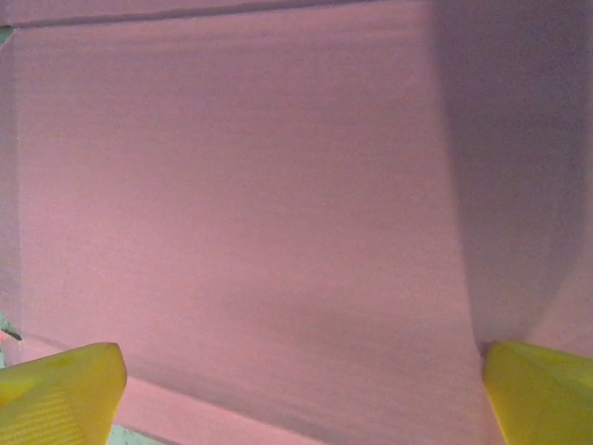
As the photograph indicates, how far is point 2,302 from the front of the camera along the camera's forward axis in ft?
0.559

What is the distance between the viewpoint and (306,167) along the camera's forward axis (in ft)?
0.367

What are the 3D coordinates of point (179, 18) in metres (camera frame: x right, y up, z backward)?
(-0.040, 0.071, -0.122)

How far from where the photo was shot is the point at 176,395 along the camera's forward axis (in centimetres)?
13.9

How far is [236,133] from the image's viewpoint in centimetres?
11.9

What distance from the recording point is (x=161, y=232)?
0.437 feet

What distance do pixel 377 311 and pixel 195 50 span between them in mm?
104

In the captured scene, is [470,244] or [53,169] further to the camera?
[53,169]

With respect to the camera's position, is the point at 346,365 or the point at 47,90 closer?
the point at 346,365

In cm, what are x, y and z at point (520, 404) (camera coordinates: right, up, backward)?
(4.9, -4.0, -8.0)

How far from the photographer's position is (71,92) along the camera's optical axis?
0.465 ft

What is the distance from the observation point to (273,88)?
113 mm

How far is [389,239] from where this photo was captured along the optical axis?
0.105 meters

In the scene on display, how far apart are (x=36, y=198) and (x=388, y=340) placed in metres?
0.155

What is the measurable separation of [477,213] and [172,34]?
11.4 cm

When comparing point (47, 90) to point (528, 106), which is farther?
point (47, 90)

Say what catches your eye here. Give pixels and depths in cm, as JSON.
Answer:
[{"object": "paper box", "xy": [242, 204], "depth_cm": 12.1}]

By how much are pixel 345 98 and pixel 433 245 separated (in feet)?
0.161
